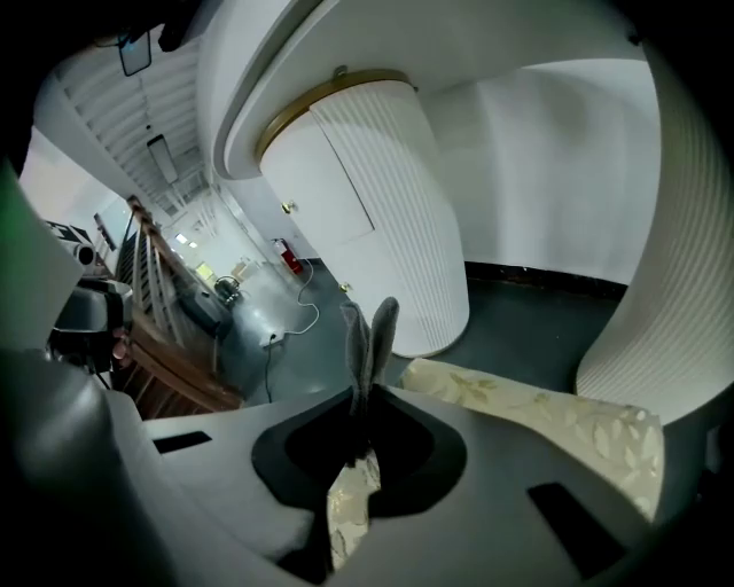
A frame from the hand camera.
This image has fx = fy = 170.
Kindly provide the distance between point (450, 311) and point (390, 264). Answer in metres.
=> roughly 0.247 metres
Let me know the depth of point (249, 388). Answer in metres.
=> roughly 0.871 metres
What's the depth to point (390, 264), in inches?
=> roughly 13.5 inches
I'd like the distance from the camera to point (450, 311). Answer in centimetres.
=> roughly 46.1 centimetres
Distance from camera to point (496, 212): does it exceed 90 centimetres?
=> no
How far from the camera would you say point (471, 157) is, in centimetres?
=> roughly 40.5 centimetres
